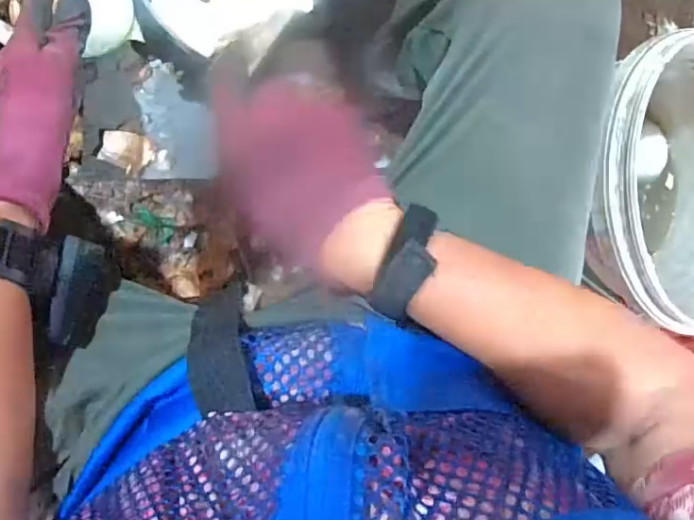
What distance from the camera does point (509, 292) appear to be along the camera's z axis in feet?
1.00

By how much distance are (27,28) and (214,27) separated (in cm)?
14.7

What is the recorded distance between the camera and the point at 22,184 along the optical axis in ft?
0.98

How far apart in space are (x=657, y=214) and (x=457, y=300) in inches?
22.76

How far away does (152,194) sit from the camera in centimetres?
72.1

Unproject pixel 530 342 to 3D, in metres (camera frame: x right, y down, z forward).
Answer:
(0.096, 0.044, 0.294)

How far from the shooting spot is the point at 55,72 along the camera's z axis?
30.9 cm

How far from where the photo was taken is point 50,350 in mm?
330

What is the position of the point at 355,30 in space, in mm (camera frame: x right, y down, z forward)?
(14, -295, 711)

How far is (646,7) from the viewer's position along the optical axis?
82.2cm

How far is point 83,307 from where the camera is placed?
0.35 m

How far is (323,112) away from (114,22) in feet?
1.16

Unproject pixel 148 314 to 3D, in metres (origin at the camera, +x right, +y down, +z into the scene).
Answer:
(-0.135, 0.039, 0.381)

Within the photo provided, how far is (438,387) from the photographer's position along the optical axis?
301mm

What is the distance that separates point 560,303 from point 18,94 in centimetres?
33.7

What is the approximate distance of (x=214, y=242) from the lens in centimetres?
73.9
